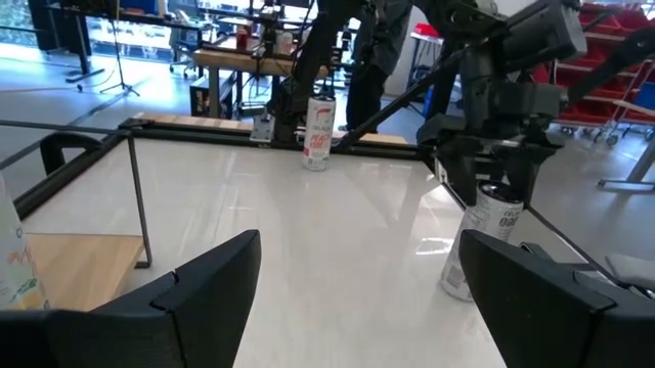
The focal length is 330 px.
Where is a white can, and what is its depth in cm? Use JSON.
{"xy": [321, 106], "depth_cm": 68.2}
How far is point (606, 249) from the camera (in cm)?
216.1
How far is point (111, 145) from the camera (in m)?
0.683
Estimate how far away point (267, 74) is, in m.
2.019
